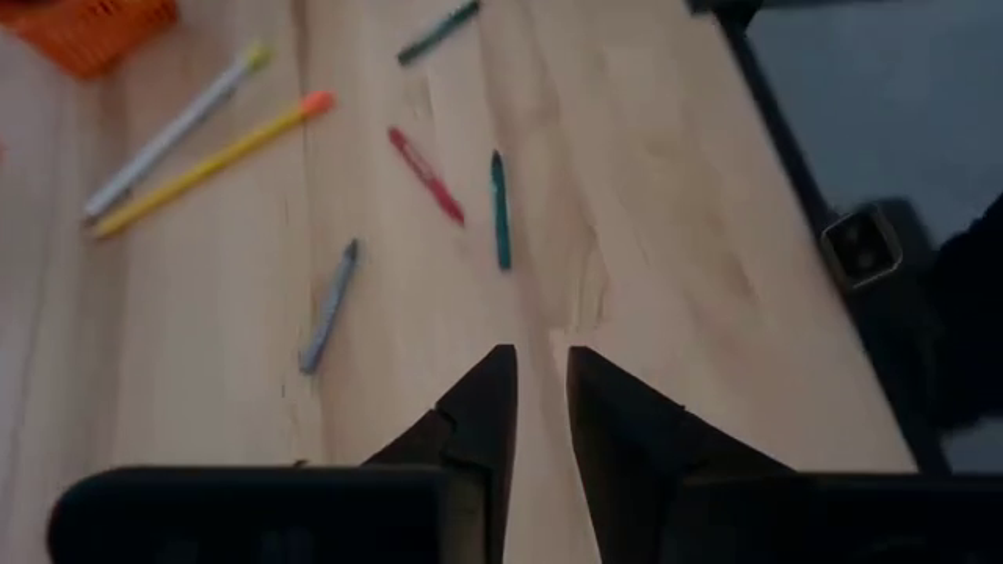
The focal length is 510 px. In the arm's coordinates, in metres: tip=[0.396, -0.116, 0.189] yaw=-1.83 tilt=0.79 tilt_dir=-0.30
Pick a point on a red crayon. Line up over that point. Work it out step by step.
Red crayon: at (427, 174)
Where the gripper would land: (511, 469)
Offset right in the picture ≈ -0.057 m
Offset up in the picture ≈ 0.189 m
Picture right, in the arm's axes = (cos(yaw), sin(yaw)) = (cos(-1.83), sin(-1.83)) = (-0.256, -0.967)
Picture up, in the arm's axes = (-sin(yaw), cos(yaw)) = (0.967, -0.256)
Move = offset right · picture right + offset up · picture up = -0.057 · (-0.256, -0.967) + 0.189 · (0.967, -0.256) = (0.197, 0.007) m
Goal = tip + move = (0.396, -0.116) + (0.197, 0.007) = (0.593, -0.109) m
Distance to move = √(0.197² + 0.007²) = 0.197 m
Lined up already (within 0.02 m)? 0.197 ≥ 0.02, so no
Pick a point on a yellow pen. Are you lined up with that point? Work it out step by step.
Yellow pen: at (141, 206)
Where the gripper would land: (511, 469)
Offset right in the picture ≈ -0.239 m
Offset up in the picture ≈ 0.158 m
Picture right, in the arm's axes = (cos(yaw), sin(yaw)) = (cos(-1.83), sin(-1.83)) = (-0.256, -0.967)
Picture up, in the arm's axes = (-sin(yaw), cos(yaw)) = (0.967, -0.256)
Move = offset right · picture right + offset up · picture up = -0.239 · (-0.256, -0.967) + 0.158 · (0.967, -0.256) = (0.214, 0.191) m
Goal = tip + move = (0.396, -0.116) + (0.214, 0.191) = (0.610, 0.075) m
Distance to move = √(0.214² + 0.191²) = 0.287 m
Lined up (within 0.02 m)? 0.287 ≥ 0.02, so no
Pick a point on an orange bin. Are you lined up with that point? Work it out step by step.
Orange bin: at (85, 32)
Where the gripper would land: (511, 469)
Offset right in the picture ≈ -0.288 m
Offset up in the picture ≈ 0.272 m
Picture right, in the arm's axes = (cos(yaw), sin(yaw)) = (cos(-1.83), sin(-1.83)) = (-0.256, -0.967)
Picture up, in the arm's axes = (-sin(yaw), cos(yaw)) = (0.967, -0.256)
Move = offset right · picture right + offset up · picture up = -0.288 · (-0.256, -0.967) + 0.272 · (0.967, -0.256) = (0.337, 0.209) m
Goal = tip + move = (0.396, -0.116) + (0.337, 0.209) = (0.733, 0.093) m
Distance to move = √(0.337² + 0.209²) = 0.397 m
Lined up (within 0.02 m)? 0.397 ≥ 0.02, so no
